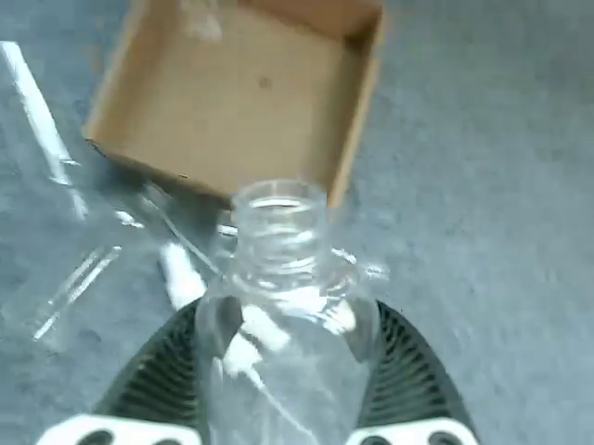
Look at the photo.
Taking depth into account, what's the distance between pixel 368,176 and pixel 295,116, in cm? 6.8 cm.
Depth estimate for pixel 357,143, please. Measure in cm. 30.8 cm.
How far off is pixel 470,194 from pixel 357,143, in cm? 9.2 cm.
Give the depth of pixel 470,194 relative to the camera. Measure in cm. 31.3 cm.
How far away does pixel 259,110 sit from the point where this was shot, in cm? 30.0 cm.
